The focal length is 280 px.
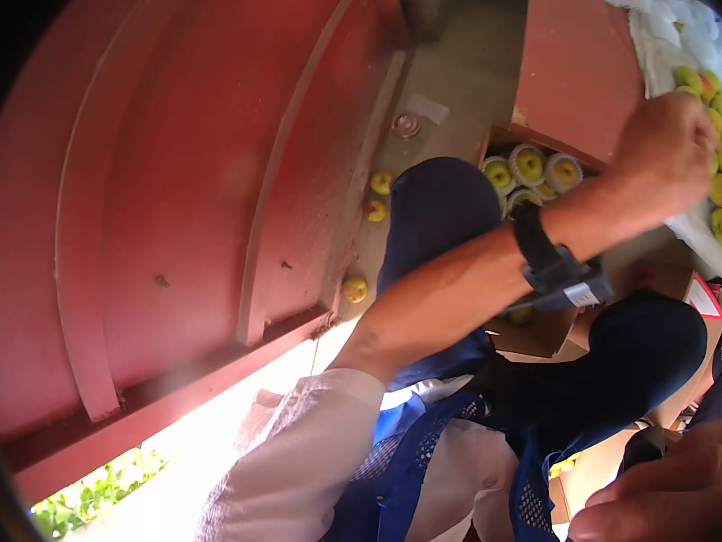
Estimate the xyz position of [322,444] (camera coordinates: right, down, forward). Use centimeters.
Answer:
(-3.2, 12.9, 17.8)

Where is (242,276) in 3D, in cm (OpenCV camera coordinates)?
(-20.1, 0.8, 43.7)

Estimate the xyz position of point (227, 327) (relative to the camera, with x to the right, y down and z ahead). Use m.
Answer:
(-0.228, 0.092, 0.423)

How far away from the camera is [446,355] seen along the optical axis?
1.088 feet

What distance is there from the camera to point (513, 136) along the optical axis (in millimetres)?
316

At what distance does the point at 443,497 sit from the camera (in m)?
0.180

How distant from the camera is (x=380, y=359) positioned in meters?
0.237

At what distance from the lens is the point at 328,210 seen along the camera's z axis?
2.130 feet

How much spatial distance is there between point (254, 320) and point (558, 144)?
0.560 m

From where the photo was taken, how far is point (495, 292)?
0.175 metres

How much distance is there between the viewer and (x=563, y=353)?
0.408m

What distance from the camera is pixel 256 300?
44.9cm

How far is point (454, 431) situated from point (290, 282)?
1.416 ft

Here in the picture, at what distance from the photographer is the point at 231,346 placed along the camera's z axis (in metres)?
0.437
